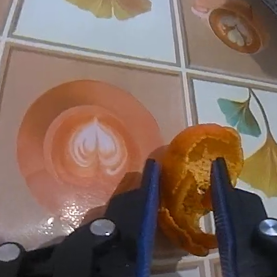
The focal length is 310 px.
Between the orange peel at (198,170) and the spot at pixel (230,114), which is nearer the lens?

the orange peel at (198,170)

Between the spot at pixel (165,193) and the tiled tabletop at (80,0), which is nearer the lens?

the spot at pixel (165,193)

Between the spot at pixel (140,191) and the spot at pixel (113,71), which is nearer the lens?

the spot at pixel (140,191)

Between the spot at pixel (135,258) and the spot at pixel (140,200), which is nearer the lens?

the spot at pixel (135,258)

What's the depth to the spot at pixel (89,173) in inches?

around 5.1in

